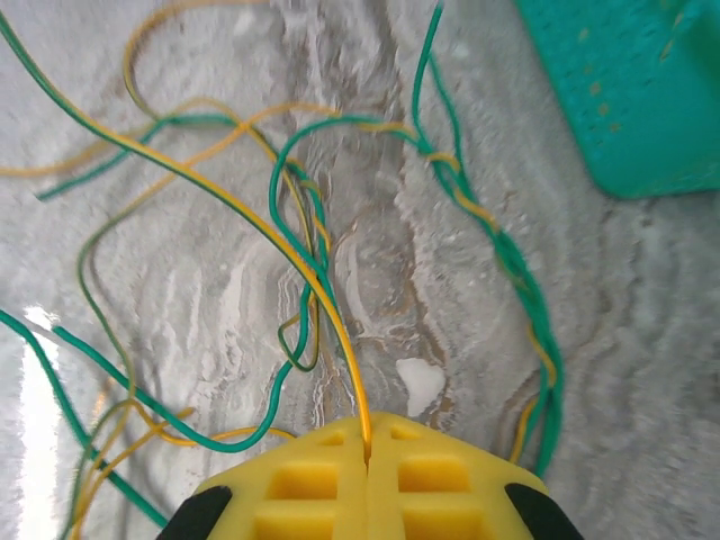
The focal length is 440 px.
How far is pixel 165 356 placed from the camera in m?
0.16

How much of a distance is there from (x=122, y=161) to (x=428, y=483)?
0.18 m

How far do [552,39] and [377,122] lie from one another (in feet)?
0.33

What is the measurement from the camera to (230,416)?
15.4 cm

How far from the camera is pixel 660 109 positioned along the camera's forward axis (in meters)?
0.16

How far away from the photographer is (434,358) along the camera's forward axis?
0.17 meters

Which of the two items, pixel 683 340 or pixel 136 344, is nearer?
pixel 136 344

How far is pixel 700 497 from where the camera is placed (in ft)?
0.53

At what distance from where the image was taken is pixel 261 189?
0.19 metres

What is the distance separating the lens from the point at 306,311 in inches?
6.69

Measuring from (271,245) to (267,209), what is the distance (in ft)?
0.06

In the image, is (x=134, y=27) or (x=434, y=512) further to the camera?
(x=134, y=27)

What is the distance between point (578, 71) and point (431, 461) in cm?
20.2

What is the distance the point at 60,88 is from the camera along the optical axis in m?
0.20

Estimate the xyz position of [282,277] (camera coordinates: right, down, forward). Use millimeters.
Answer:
(-31, 3, 176)

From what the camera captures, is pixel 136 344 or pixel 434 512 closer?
pixel 434 512

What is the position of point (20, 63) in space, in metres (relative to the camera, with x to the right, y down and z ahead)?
(-0.157, -0.095, 0.201)

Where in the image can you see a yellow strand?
(295, 262)
